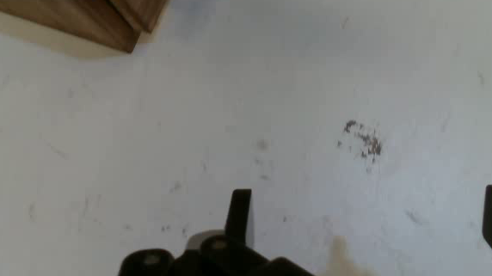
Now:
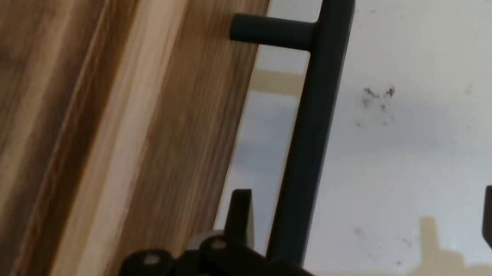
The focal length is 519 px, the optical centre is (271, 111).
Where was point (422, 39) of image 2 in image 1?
out of view
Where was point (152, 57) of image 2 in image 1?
out of view
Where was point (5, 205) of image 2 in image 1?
out of view
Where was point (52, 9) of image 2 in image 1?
out of view
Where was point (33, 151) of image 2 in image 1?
out of view
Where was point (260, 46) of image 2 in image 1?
out of view
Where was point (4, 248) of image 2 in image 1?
out of view
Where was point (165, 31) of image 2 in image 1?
out of view
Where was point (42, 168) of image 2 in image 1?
out of view
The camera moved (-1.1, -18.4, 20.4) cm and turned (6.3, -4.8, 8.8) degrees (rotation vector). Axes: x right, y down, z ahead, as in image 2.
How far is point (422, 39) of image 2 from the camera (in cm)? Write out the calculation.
In image 1: out of view, so can't triangulate
Estimated depth ~ 30.2 cm
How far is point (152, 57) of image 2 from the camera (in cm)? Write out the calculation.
In image 1: out of view, so can't triangulate
Estimated depth ~ 19.2 cm
